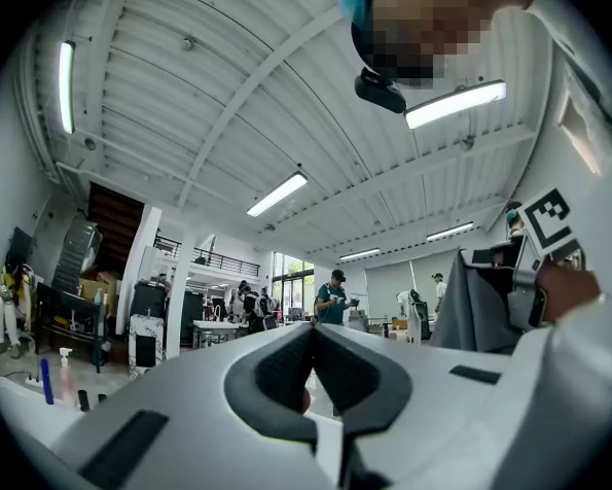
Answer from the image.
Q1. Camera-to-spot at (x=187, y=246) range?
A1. 2.49 meters

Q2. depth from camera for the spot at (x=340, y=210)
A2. 2.98 meters

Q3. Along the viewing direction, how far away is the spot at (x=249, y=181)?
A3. 2.26 meters

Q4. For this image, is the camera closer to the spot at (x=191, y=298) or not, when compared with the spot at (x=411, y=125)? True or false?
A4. false

